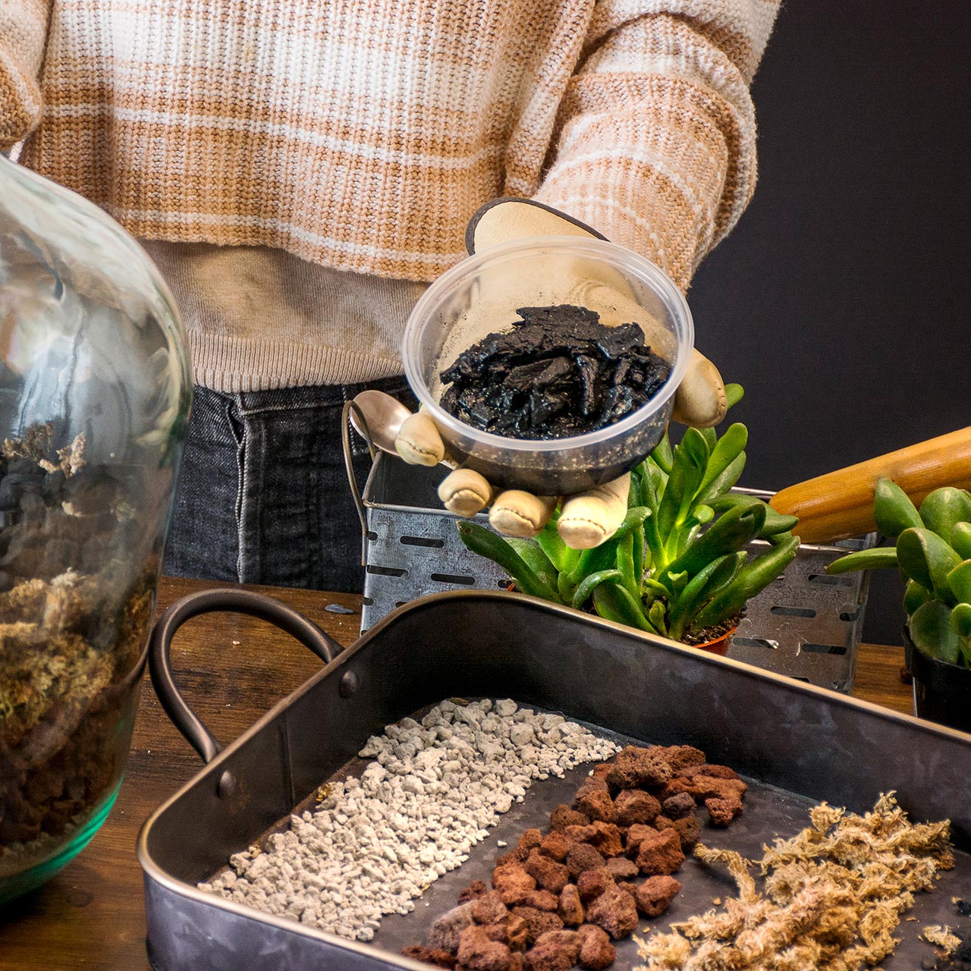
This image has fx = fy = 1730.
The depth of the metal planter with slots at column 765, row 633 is 75.0 centimetres.
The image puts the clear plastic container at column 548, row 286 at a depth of 73.0 centimetres.
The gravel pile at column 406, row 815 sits 63.2 centimetres from the camera.
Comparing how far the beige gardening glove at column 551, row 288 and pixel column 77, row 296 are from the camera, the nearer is pixel column 77, row 296.
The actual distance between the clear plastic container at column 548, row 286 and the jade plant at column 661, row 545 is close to 12.0 centimetres.
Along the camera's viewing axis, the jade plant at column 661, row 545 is 73.3 centimetres out.
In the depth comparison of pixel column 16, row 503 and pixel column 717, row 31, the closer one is pixel column 16, row 503.
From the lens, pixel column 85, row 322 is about 57.1 centimetres away.
